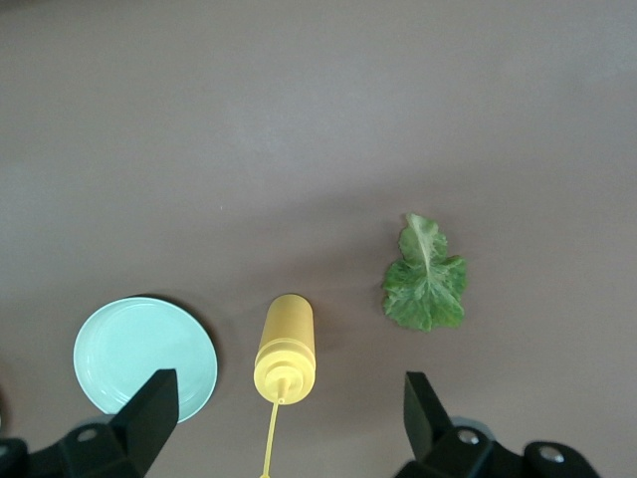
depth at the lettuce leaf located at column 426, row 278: 51.7 cm.
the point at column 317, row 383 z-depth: 56.9 cm.
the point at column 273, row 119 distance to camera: 49.2 cm.
